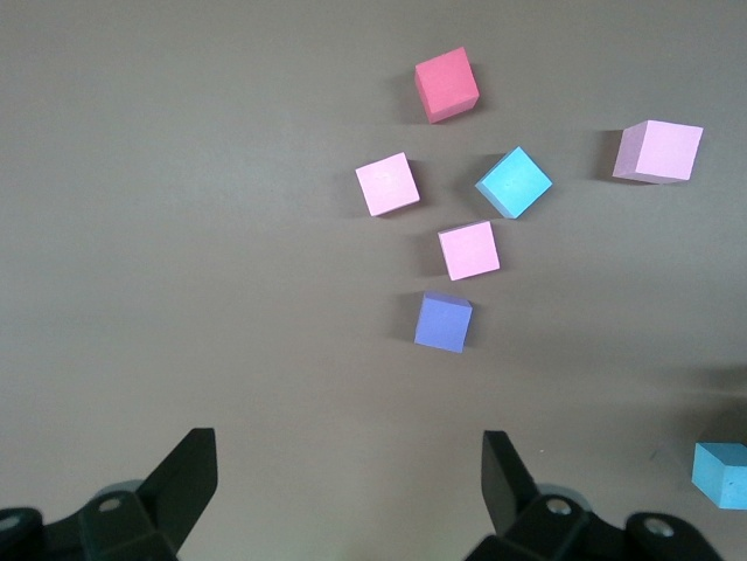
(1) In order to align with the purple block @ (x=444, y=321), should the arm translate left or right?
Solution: Going by the photo, right.
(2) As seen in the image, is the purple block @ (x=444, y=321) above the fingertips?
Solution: Yes.
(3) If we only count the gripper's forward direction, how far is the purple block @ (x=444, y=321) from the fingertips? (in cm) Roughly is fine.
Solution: Roughly 41 cm ahead of the tips.
